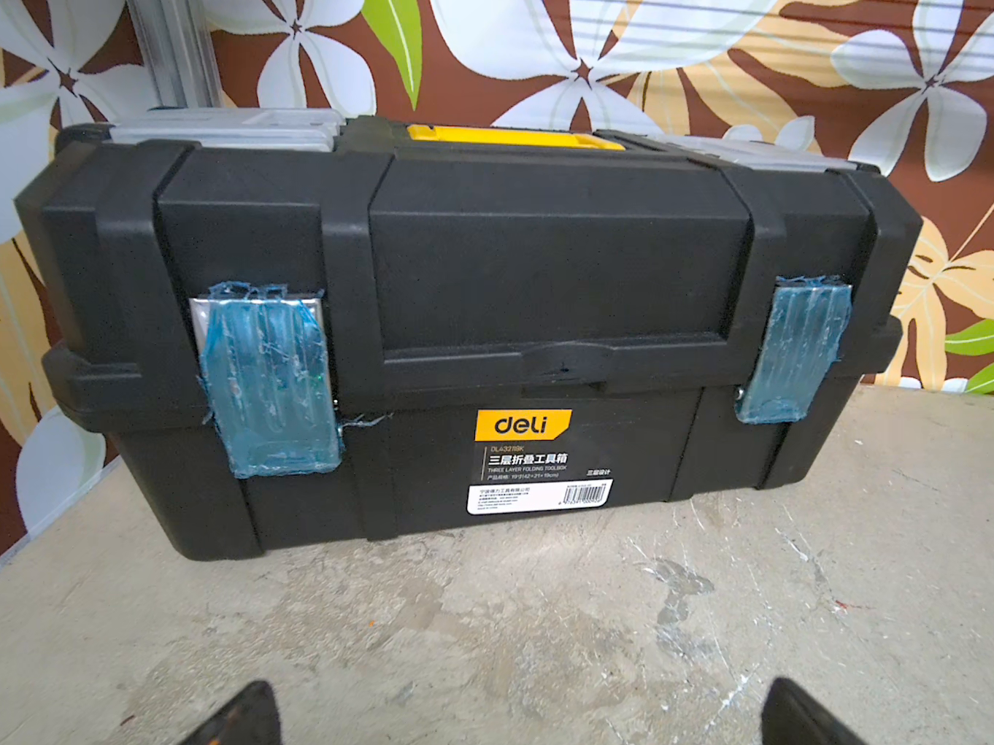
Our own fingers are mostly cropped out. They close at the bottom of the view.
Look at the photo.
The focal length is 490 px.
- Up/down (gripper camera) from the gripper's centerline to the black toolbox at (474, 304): up
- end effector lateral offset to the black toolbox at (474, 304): left 2 cm
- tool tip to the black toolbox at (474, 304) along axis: 15 cm
